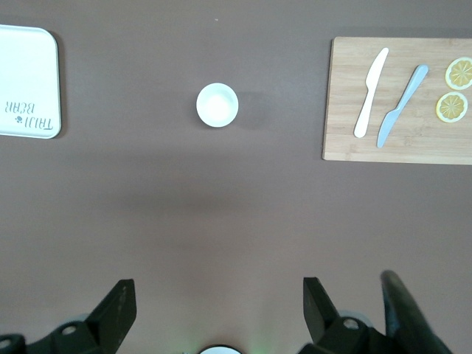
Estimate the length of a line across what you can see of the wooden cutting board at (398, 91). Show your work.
Real span ≈ 23.7 cm
Edge pixels: (397, 161), (400, 38)
Apparent span = √((400 − 397)² + (161 − 38)²) = 123 px
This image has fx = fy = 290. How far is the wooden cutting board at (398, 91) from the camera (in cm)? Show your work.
Depth = focal length × real span ÷ apparent span = 290 × 23.7 ÷ 123 = 55.9 cm
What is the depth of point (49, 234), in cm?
66.9
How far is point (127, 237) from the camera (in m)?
0.661
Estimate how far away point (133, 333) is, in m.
0.715
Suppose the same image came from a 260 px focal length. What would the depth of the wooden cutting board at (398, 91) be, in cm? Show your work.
Depth = focal length × real span ÷ apparent span = 260 × 23.7 ÷ 123 = 50.1 cm
